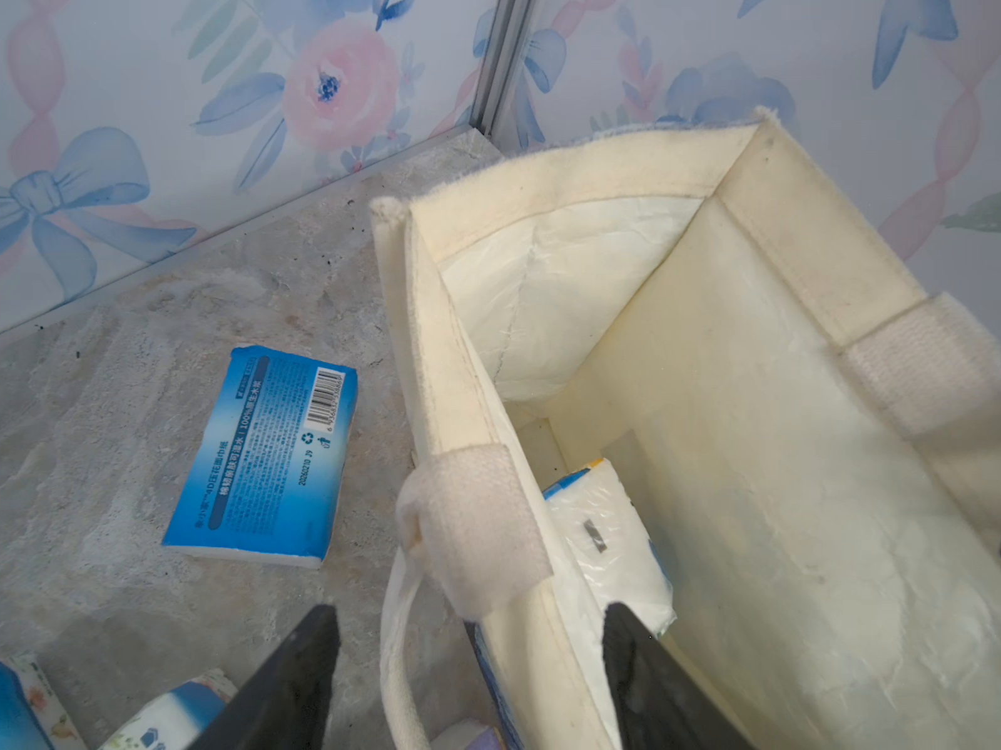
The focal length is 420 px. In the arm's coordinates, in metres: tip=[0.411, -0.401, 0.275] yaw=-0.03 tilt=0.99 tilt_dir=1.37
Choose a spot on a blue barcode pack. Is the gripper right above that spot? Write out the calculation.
Blue barcode pack: pixel (258, 504)
Going straight down, the gripper lands at: (466, 619)
Gap right in the picture ≈ -0.091 m
Gap up in the picture ≈ 0.061 m
Picture right, in the arm's axes = (cos(yaw), sin(yaw)) = (cos(-0.03), sin(-0.03)) = (1.000, -0.030)
Picture up, in the arm's axes = (-sin(yaw), cos(yaw)) = (0.030, 1.000)
Move = gap right × picture right + gap up × picture up = -0.091 × (1.000, -0.030) + 0.061 × (0.030, 1.000) = (-0.089, 0.064) m
Target = tip + move = (0.411, -0.401) + (-0.089, 0.064) = (0.322, -0.337) m
Distance to move = √((-0.089)² + 0.064²) = 0.110 m
Lined up (within 0.02 m)? 0.110 ≥ 0.02, so no
